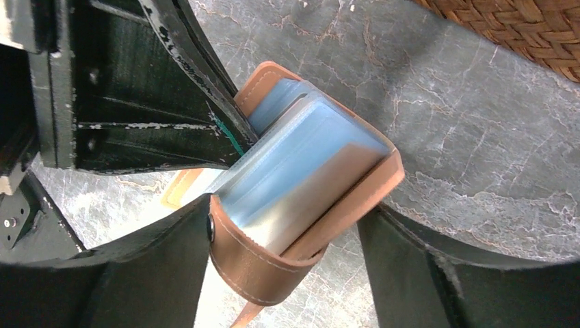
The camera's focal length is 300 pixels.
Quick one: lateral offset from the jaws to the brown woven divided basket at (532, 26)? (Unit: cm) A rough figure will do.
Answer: right by 10 cm
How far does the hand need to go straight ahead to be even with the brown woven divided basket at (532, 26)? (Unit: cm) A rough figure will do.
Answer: 3 cm
